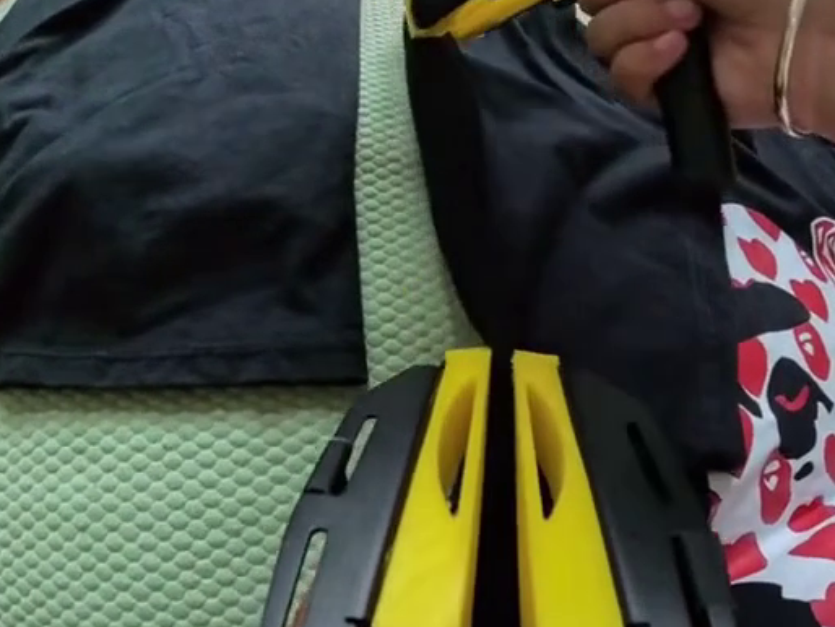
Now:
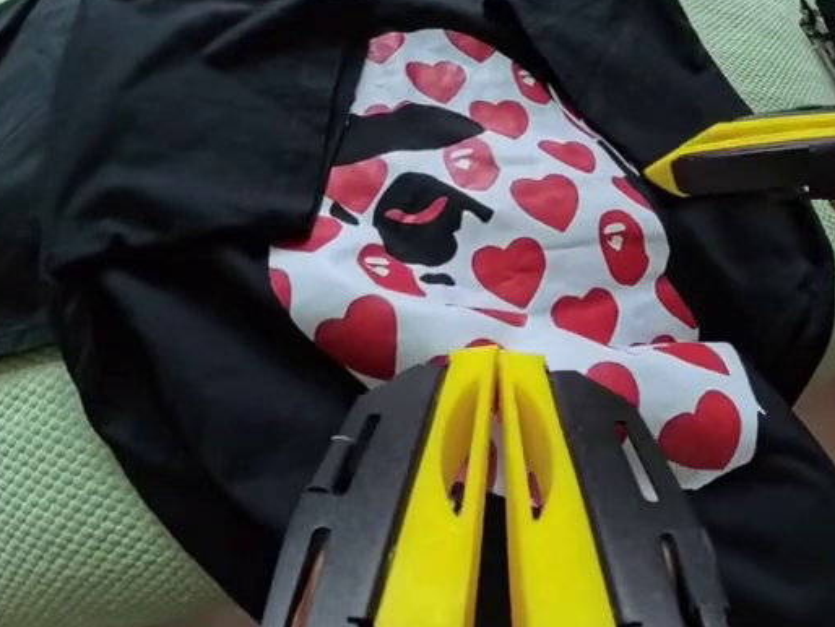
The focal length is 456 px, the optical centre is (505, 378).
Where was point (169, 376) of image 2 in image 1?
hidden
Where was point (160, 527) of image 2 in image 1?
out of view
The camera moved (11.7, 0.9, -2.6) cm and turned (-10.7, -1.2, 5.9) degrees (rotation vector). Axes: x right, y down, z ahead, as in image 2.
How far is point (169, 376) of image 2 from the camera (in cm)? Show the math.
Same point in image 1: hidden, so can't triangulate
Depth: about 18.2 cm
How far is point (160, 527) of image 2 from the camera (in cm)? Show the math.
Same point in image 1: out of view, so can't triangulate
Depth: about 20.2 cm
